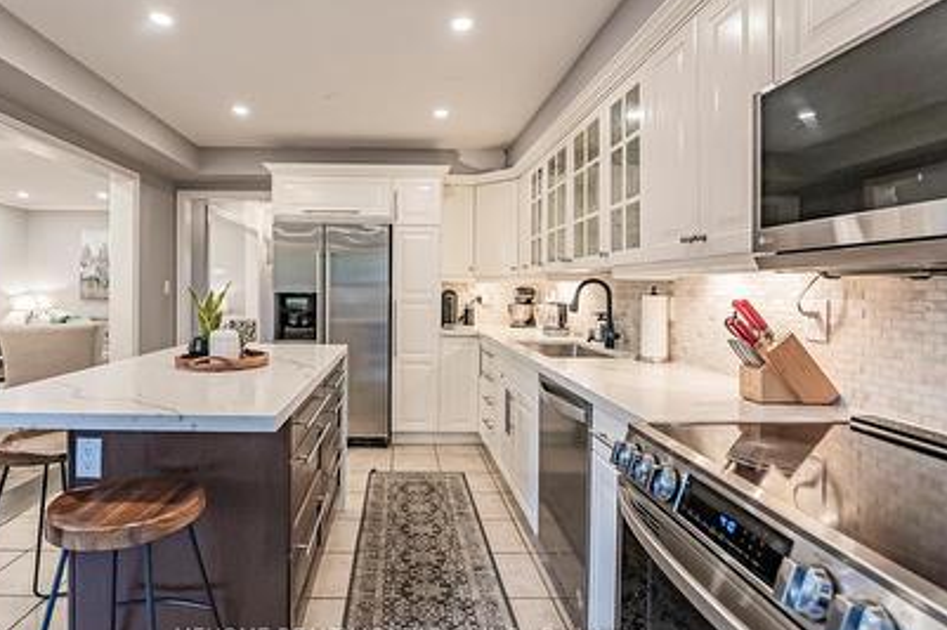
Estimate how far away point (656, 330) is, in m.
2.744
